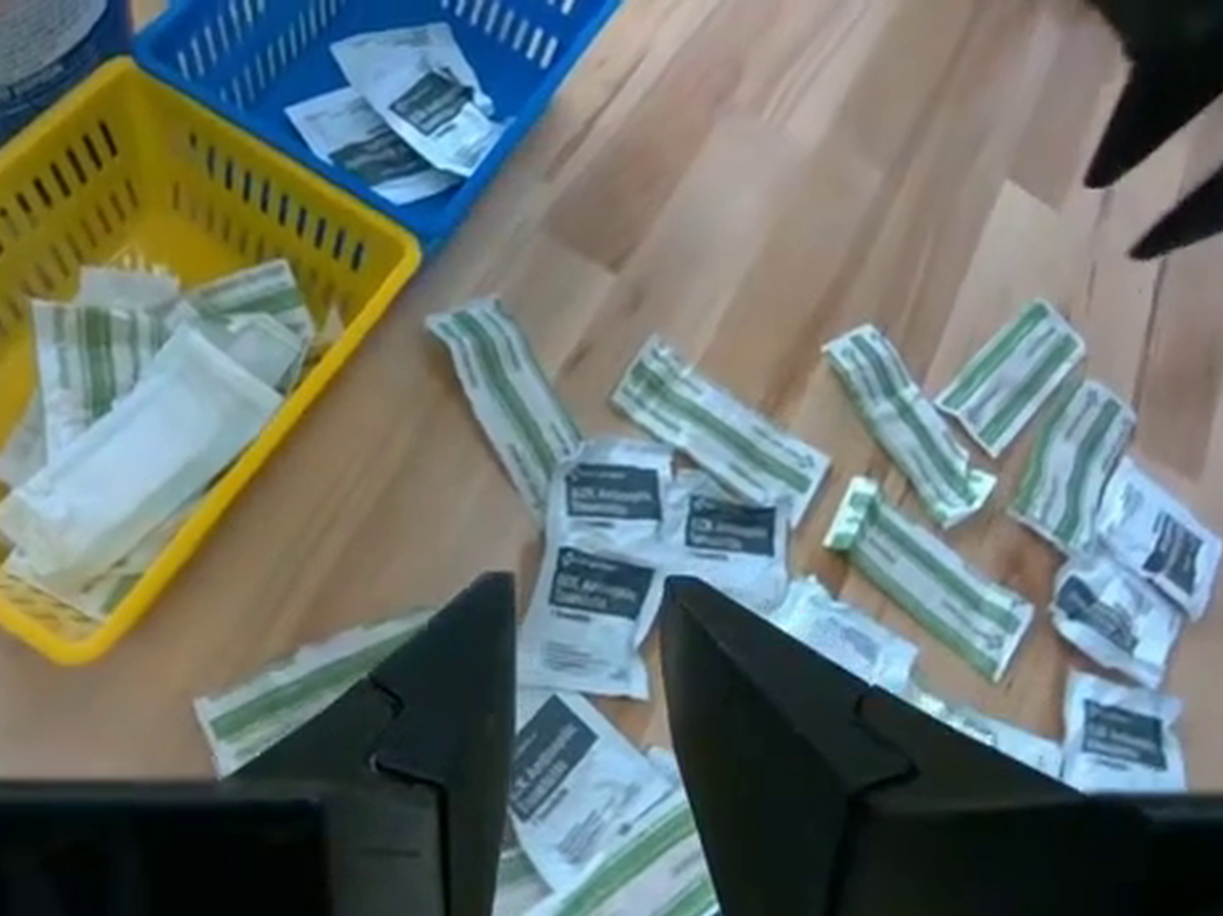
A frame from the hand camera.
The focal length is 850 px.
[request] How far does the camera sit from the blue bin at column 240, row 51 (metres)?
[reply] About 0.300 m from the camera.
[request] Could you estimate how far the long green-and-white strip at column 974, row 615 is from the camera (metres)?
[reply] About 0.321 m from the camera.
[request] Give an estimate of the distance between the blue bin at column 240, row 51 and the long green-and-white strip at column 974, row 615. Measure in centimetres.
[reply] My estimate is 34.1 cm.
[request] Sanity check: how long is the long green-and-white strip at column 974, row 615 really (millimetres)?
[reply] 84 mm, roughly.
